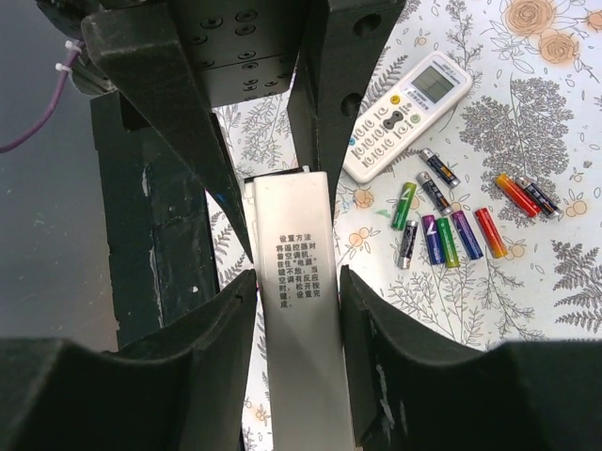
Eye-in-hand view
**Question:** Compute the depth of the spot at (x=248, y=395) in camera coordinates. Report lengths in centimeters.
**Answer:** 34.3 centimeters

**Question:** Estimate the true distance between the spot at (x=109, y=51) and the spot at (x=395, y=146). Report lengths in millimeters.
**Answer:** 267 millimeters

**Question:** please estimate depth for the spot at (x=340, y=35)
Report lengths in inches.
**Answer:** 4.0 inches

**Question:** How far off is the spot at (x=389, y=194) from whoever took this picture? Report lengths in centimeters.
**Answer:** 33.7 centimeters

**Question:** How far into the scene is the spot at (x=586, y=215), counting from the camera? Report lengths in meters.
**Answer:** 0.297 meters

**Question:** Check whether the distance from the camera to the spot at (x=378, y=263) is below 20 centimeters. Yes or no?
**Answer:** No

